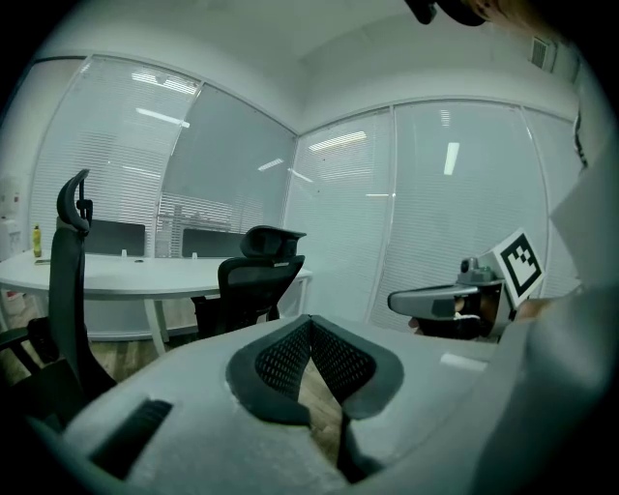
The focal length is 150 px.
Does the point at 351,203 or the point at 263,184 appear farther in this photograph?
the point at 263,184

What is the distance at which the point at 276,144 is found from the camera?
5.000 ft

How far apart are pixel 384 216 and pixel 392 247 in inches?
9.92

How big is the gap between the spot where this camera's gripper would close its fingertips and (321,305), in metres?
1.341

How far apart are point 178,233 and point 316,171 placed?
1450 millimetres

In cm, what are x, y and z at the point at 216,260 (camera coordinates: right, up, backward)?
(-83.6, -14.4, -116.3)

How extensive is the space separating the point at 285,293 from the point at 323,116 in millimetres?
2232

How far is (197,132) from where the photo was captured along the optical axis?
2.938 feet

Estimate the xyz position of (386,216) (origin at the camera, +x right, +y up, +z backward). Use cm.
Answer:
(58.1, 21.7, -103.3)

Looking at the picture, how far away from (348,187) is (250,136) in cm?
115.9

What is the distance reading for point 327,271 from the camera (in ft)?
4.359

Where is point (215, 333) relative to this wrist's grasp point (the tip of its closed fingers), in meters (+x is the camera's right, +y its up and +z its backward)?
(-0.573, -0.475, -0.588)

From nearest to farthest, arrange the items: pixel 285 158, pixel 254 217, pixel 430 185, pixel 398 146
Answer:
pixel 430 185
pixel 398 146
pixel 254 217
pixel 285 158

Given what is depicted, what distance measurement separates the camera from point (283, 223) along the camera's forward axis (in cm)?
175.7

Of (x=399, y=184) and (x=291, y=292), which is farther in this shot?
(x=291, y=292)

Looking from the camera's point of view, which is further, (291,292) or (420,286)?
(291,292)

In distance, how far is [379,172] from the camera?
107.3 cm

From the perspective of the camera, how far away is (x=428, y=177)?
2.739ft

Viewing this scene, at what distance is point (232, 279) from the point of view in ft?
1.904

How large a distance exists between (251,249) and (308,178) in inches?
48.76

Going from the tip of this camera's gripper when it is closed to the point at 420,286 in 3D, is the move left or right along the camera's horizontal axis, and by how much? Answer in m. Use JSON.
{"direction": "right", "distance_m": 0.748}

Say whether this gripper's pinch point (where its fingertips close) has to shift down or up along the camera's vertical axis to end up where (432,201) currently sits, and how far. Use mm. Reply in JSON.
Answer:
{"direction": "up", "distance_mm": 353}

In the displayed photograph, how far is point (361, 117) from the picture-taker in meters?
1.177

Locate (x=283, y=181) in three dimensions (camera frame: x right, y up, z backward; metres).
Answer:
(-0.327, 0.784, -1.709)

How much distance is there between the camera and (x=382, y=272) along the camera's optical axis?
1.024 meters

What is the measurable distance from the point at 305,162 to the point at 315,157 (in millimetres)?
159

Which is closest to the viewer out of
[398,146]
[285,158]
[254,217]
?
[398,146]
